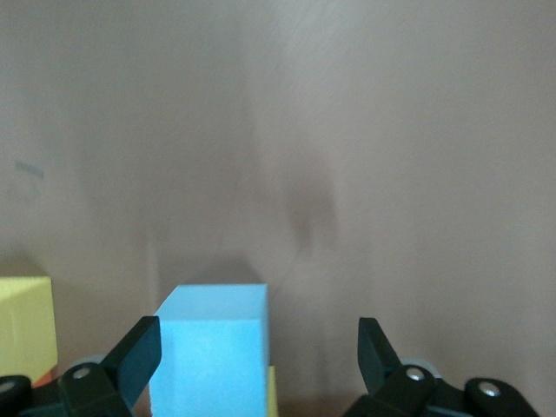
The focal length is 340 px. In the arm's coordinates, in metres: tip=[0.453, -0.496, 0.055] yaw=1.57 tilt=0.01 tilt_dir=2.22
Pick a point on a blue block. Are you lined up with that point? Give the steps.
Blue block: pixel (213, 368)
Going straight down, the gripper lands at: (259, 339)
Offset right in the picture ~ -0.022 m
Offset up in the picture ~ -0.012 m
Picture right, in the arm's axes = (cos(yaw), sin(yaw)) = (cos(1.57), sin(1.57)) = (0.001, 1.000)
Picture up, in the arm's axes = (-sin(yaw), cos(yaw)) = (-1.000, 0.001)
Move = offset right * picture right + offset up * picture up = -0.022 * (0.001, 1.000) + (-0.012) * (-1.000, 0.001) = (0.012, -0.022) m
Goal = tip + move = (0.453, -0.496) + (0.012, -0.022) = (0.465, -0.518) m
Distance to move = sqrt(0.012**2 + (-0.022)**2) = 0.025 m
Lined up (within 0.02 m)? 0.025 >= 0.02, so no
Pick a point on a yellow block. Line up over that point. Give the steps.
Yellow block: pixel (28, 330)
Going straight down, the gripper lands at: (259, 339)
Offset right in the picture ~ -0.145 m
Offset up in the picture ~ -0.011 m, ignoring height (the point only appears above the landing spot because of the viewpoint)
Picture right, in the arm's axes = (cos(yaw), sin(yaw)) = (cos(1.57), sin(1.57)) = (0.001, 1.000)
Picture up, in the arm's axes = (-sin(yaw), cos(yaw)) = (-1.000, 0.001)
Move = offset right * picture right + offset up * picture up = -0.145 * (0.001, 1.000) + (-0.011) * (-1.000, 0.001) = (0.011, -0.145) m
Goal = tip + move = (0.453, -0.496) + (0.011, -0.145) = (0.464, -0.641) m
Distance to move = sqrt(0.011**2 + (-0.145)**2) = 0.145 m
Lined up already (within 0.02 m)? 0.145 >= 0.02, so no
